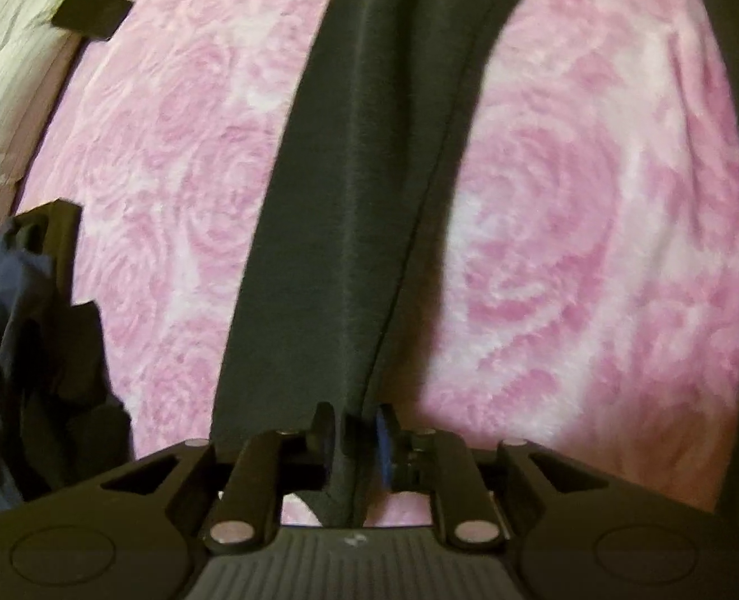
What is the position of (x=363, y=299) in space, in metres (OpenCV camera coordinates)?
(-0.003, 0.000, 0.181)

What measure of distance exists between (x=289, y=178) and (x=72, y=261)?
0.920 feet

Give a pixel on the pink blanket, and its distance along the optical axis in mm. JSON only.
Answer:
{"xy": [168, 179], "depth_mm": 292}

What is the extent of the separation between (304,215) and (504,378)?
131 millimetres

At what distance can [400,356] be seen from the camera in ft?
0.613

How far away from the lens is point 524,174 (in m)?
0.175

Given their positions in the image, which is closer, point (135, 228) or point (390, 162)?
point (390, 162)

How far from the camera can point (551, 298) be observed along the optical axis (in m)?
0.162

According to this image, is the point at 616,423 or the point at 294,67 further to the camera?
the point at 294,67

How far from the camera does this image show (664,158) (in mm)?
142

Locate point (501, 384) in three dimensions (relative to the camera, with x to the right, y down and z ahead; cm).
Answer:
(5.5, 3.5, 16.6)

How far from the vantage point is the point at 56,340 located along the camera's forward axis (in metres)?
0.286

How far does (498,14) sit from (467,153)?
0.097 m

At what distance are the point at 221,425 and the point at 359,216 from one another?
0.136 metres

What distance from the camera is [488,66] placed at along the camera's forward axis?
19.1 cm

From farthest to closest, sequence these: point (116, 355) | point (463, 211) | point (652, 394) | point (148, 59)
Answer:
1. point (148, 59)
2. point (116, 355)
3. point (463, 211)
4. point (652, 394)

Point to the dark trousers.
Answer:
(342,179)

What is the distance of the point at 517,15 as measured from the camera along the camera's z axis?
18.7cm

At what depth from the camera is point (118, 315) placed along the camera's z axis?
294mm
